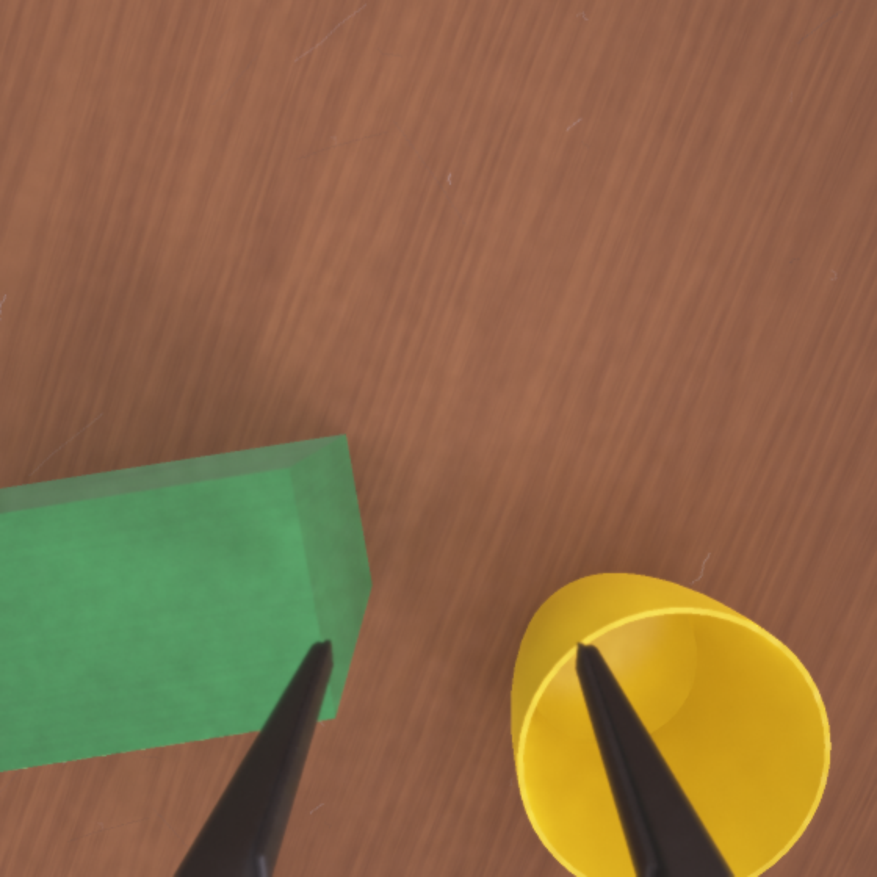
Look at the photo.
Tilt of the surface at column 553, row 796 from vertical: 8 degrees
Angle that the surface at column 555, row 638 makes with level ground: 86 degrees
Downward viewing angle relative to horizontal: 84 degrees
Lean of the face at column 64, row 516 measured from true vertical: 90 degrees
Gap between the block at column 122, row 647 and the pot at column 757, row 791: 58 mm
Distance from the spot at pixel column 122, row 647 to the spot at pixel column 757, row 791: 217 mm
